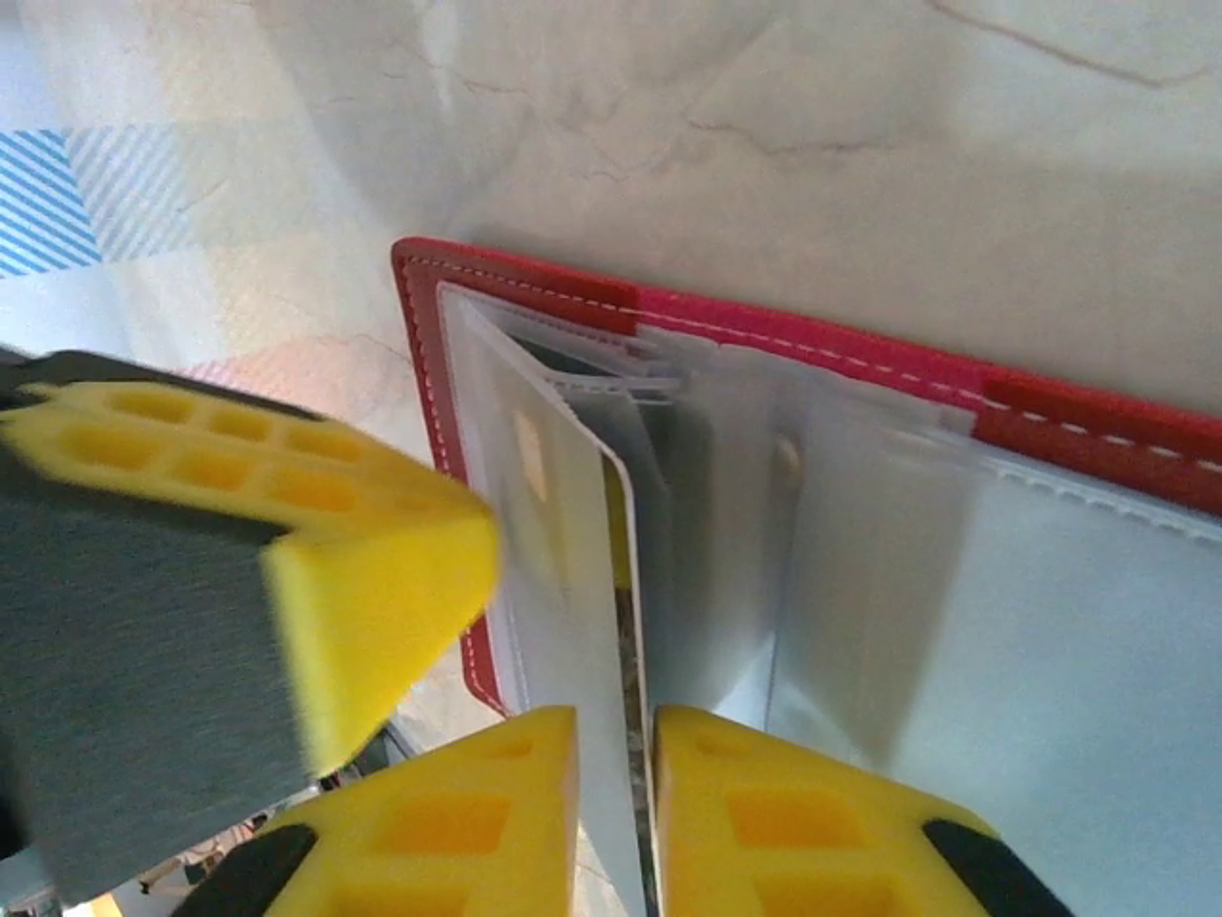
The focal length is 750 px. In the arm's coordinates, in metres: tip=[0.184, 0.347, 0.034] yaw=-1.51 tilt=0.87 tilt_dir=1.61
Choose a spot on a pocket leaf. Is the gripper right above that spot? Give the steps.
Pocket leaf: pixel (554, 554)
Where the gripper would land: (628, 734)
Gap right in the picture ≈ -0.020 m
Gap up in the picture ≈ 0.015 m
Picture right, in the arm's axes = (cos(yaw), sin(yaw)) = (cos(-1.51), sin(-1.51)) = (0.061, -0.998)
Picture up, in the arm's axes = (-sin(yaw), cos(yaw)) = (0.998, 0.061)
Move = gap right · picture right + gap up · picture up = -0.020 · (0.061, -0.998) + 0.015 · (0.998, 0.061) = (0.014, 0.021) m
New position = tip + move = (0.184, 0.347) + (0.014, 0.021) = (0.198, 0.368) m
Distance to move = √(0.014² + 0.021²) = 0.025 m
Lined up (within 0.02 m)? 0.025 ≥ 0.02, so no
